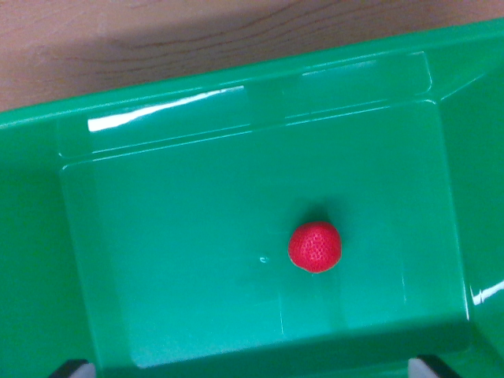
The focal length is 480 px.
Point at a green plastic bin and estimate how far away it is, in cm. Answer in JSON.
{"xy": [154, 200], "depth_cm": 49.4}
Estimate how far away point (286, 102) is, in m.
0.41
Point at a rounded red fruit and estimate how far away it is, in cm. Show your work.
Location: (316, 240)
Edges: (288, 247), (341, 247)
Apparent span = 341 - 288 = 53 px
Physical span: about 5.0 cm
Distance from the camera = focal length * physical span / apparent span = 480 * 5.0 / 53 = 45.3 cm
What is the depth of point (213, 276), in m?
0.50
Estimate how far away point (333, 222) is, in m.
0.49
